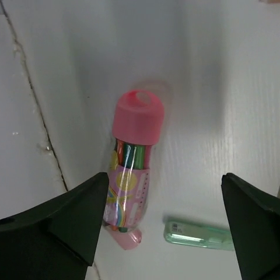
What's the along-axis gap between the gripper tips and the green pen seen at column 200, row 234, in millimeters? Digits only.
6
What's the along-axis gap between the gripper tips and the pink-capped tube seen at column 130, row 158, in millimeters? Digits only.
36
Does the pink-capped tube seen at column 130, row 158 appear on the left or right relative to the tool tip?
left
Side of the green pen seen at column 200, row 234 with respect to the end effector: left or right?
right
